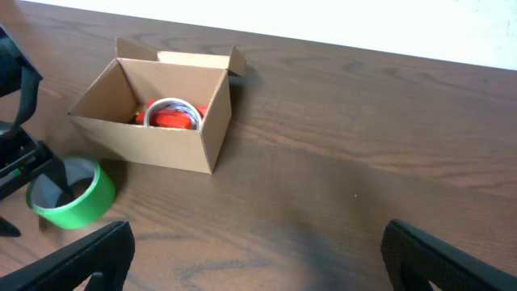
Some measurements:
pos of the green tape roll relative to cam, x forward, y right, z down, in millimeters (328, -231, 90)
